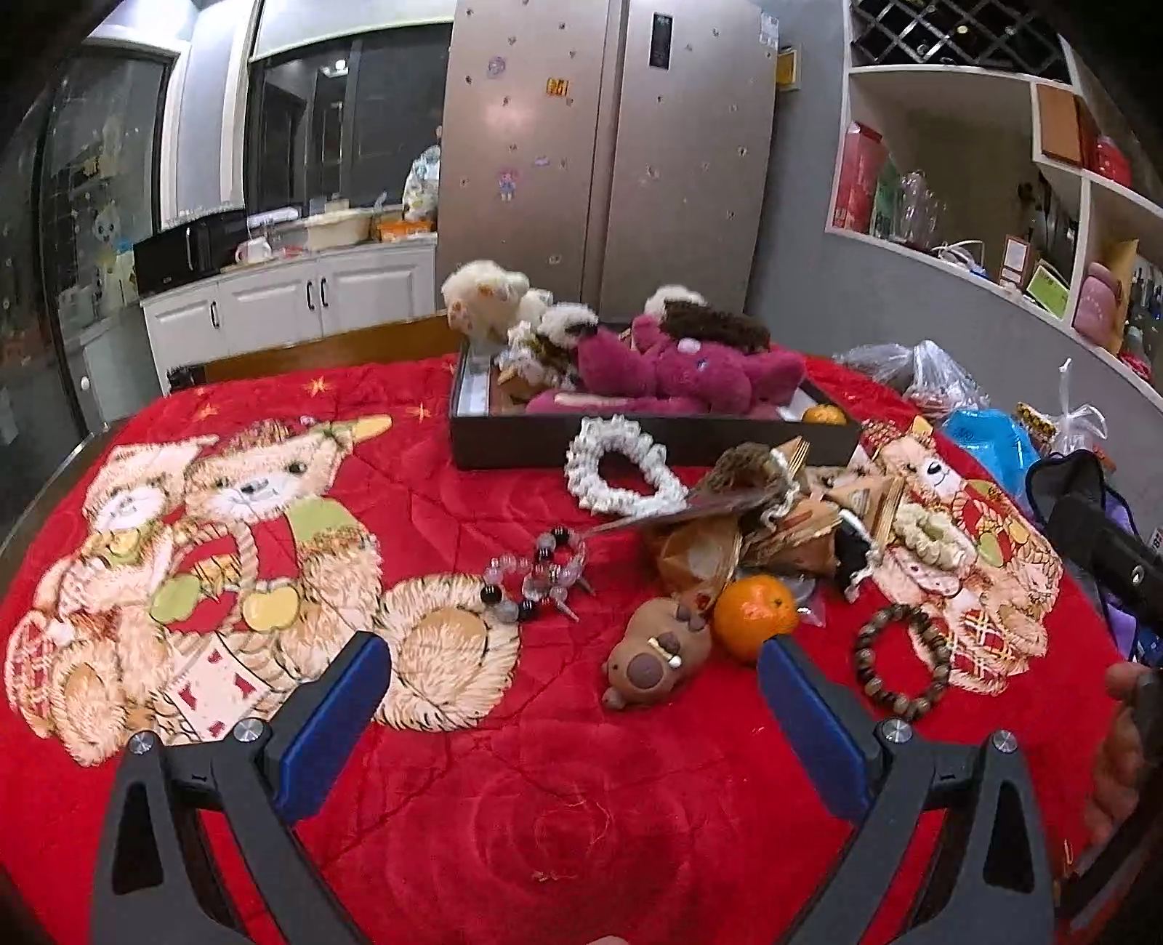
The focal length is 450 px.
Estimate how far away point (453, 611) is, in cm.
19.1
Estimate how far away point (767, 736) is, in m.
0.15
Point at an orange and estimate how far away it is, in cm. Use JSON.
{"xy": [757, 608], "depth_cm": 17.0}
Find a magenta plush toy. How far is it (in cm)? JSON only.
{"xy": [660, 375], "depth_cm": 30.9}
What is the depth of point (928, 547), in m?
0.23
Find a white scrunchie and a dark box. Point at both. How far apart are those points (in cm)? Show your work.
White scrunchie: pixel (619, 435), depth ≈ 26.2 cm
Dark box: pixel (486, 441), depth ≈ 26.4 cm
Offset across the image ≈ 8.0 cm
Depth offset = 26.4 - 26.2 = 0.2 cm
Total distance = √(offset across the image² + depth offset²) = √(8.0² + 0.2²) = 8.0 cm
